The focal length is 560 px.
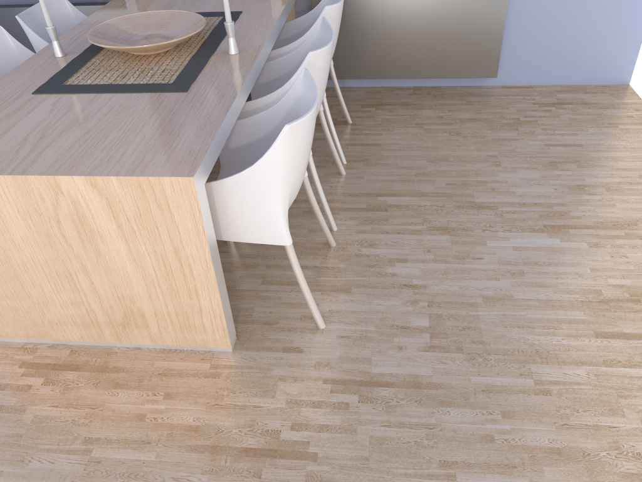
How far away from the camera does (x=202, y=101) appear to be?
1.92m

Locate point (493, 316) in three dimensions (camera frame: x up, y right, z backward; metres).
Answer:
(-0.28, 0.63, -2.03)

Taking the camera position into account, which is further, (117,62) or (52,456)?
(117,62)

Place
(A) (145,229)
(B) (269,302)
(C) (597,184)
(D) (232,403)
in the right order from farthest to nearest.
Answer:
(C) (597,184) > (B) (269,302) > (D) (232,403) > (A) (145,229)

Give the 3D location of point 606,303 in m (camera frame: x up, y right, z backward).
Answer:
(-0.23, 1.06, -2.06)

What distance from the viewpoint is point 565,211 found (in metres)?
2.52

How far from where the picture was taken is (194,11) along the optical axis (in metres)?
2.81

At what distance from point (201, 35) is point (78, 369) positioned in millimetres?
1512

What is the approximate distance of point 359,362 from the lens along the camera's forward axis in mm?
1897

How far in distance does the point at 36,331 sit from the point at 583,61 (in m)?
3.39

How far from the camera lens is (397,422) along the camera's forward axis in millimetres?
1705

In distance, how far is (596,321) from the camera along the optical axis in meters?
1.99

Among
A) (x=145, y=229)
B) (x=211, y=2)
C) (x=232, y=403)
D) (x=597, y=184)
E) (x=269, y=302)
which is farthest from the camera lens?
(x=211, y=2)

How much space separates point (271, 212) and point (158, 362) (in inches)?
26.8

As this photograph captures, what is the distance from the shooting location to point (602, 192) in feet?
8.60

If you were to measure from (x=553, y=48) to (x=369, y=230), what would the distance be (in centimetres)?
196

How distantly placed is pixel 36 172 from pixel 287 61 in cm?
130

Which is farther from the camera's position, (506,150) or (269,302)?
(506,150)

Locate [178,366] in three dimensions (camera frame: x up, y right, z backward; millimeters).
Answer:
(-433, -492, -1925)

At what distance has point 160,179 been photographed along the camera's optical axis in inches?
60.5

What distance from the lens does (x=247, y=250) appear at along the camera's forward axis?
95.0 inches

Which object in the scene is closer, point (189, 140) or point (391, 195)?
point (189, 140)

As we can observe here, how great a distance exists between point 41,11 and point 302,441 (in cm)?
259
